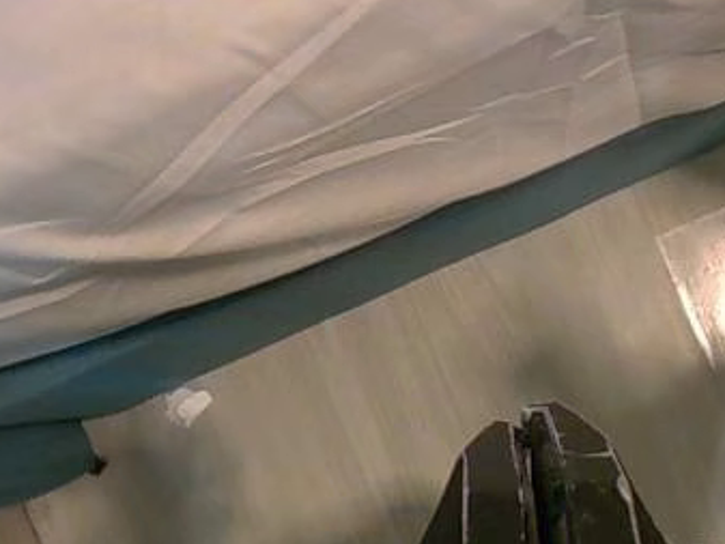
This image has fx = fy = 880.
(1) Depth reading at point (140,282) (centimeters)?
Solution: Point (140,282) sits about 41.0 cm away.
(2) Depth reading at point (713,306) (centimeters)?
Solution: Point (713,306) sits about 62.7 cm away.
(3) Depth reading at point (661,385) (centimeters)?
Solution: Point (661,385) sits about 63.4 cm away.
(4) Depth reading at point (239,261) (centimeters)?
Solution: Point (239,261) sits about 41.7 cm away.
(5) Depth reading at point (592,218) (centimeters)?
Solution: Point (592,218) sits about 64.8 cm away.
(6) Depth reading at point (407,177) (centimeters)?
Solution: Point (407,177) sits about 38.1 cm away.
